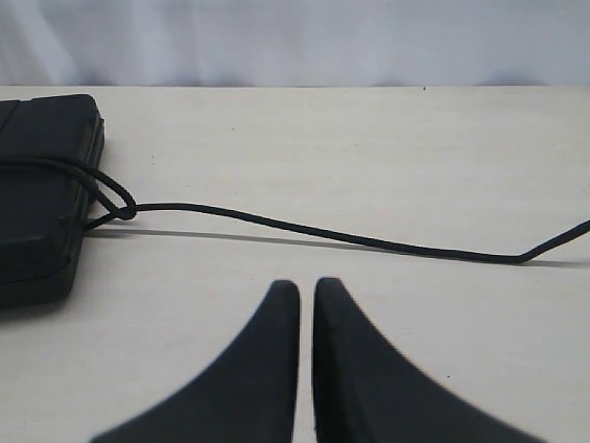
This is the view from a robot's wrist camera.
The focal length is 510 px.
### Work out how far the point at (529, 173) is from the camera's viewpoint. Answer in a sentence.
The point at (529, 173) sits 52.0 cm from the camera.

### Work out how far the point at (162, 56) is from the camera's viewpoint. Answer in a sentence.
The point at (162, 56) sits 69.0 cm from the camera.

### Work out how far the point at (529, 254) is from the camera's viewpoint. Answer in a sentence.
The point at (529, 254) sits 41.4 cm from the camera.

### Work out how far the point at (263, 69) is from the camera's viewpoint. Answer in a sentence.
The point at (263, 69) sits 69.2 cm from the camera.

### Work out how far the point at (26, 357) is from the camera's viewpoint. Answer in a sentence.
The point at (26, 357) sits 34.1 cm from the camera.

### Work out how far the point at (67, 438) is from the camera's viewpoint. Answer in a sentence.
The point at (67, 438) sits 29.7 cm from the camera.

